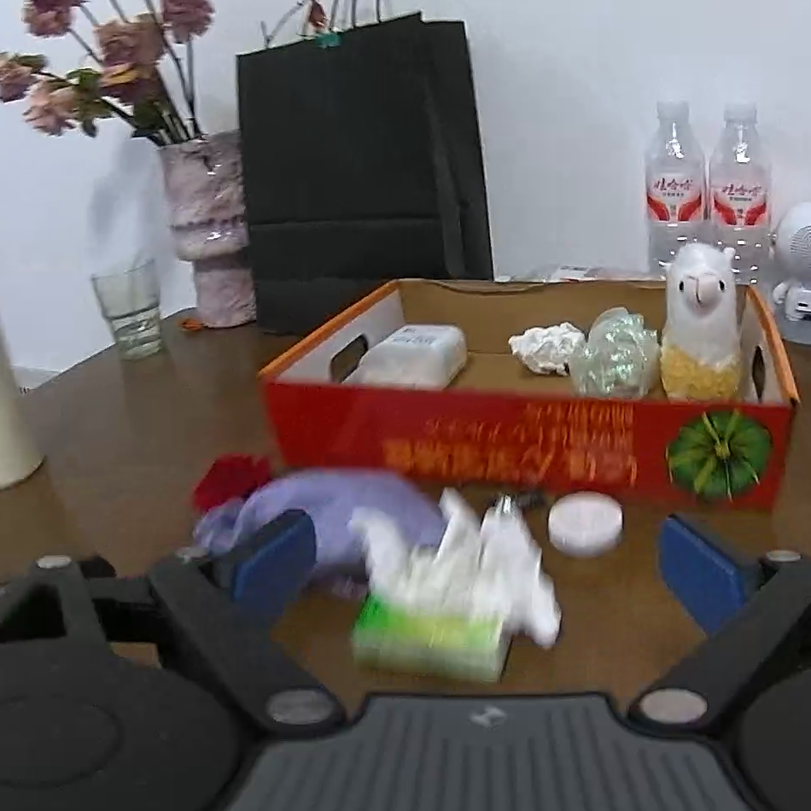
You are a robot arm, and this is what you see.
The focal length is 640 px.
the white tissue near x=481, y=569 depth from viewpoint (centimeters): 25.9
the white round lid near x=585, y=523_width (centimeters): 3.9
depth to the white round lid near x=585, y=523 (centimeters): 32.4
